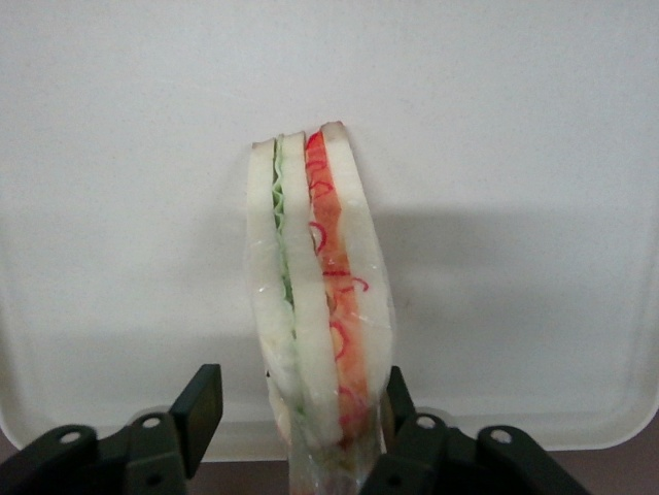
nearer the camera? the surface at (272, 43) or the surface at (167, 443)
The surface at (167, 443)
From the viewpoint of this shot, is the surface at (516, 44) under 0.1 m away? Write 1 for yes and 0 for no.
0
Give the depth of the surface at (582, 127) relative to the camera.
0.197 m
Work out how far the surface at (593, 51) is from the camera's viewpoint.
0.188 m
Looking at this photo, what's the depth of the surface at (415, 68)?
0.189 m
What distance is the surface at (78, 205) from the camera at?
0.204 m
